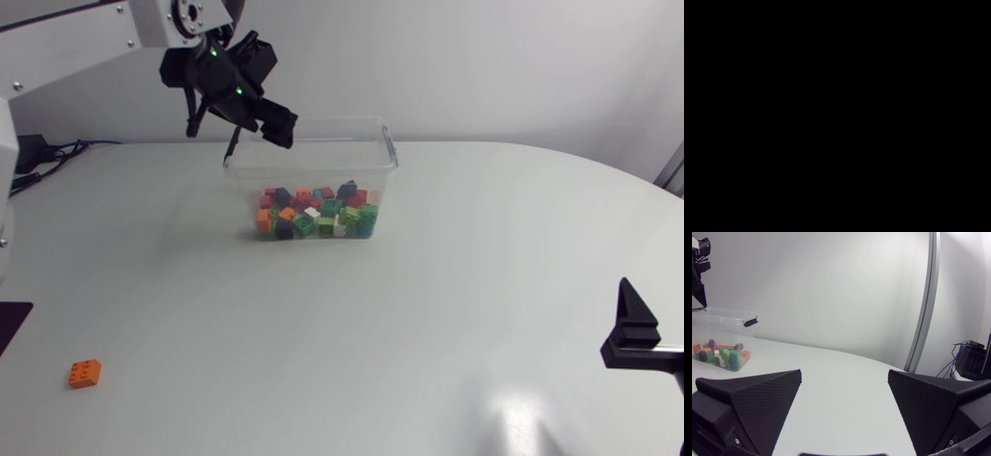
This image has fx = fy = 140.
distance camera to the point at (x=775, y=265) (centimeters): 64
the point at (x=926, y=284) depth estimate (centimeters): 59
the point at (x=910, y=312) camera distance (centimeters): 86
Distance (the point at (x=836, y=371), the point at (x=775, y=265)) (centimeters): 65
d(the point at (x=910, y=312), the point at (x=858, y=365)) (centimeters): 53
